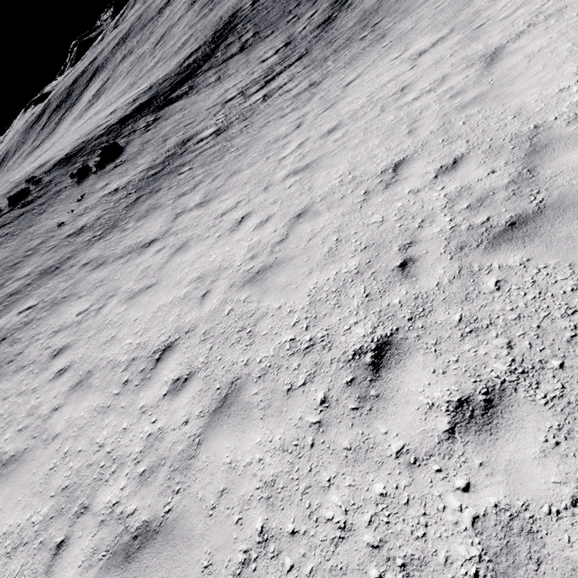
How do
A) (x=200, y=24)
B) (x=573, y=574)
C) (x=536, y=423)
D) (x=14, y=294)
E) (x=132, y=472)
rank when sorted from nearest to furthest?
1. (x=573, y=574)
2. (x=536, y=423)
3. (x=132, y=472)
4. (x=14, y=294)
5. (x=200, y=24)

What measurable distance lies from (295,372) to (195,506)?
1.84 metres

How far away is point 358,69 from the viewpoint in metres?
11.9

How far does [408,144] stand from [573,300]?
4.73 m

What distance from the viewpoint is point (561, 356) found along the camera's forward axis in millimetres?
2551

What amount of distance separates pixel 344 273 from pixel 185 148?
16243mm

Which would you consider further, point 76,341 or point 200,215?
point 200,215

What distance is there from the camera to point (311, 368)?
3.71m

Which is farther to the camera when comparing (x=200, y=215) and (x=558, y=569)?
(x=200, y=215)

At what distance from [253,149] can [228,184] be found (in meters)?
2.49

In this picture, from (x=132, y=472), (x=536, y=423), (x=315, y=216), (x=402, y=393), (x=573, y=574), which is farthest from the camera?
(x=315, y=216)

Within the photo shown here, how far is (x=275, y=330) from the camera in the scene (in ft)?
14.7

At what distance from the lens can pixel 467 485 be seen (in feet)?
7.54

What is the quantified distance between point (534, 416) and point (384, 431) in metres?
1.22

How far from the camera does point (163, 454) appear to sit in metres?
3.95

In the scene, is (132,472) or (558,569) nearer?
(558,569)

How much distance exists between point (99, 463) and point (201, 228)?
6417 millimetres

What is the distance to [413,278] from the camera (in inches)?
152

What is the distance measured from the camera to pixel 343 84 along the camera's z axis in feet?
38.3

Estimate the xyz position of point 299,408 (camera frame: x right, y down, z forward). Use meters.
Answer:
(0.12, 1.41, 3.41)

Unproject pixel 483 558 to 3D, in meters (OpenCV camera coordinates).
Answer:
(1.36, 1.88, 2.02)

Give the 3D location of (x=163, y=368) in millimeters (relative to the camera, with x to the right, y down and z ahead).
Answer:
(-2285, 1450, 5242)

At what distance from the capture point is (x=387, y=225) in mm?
4848
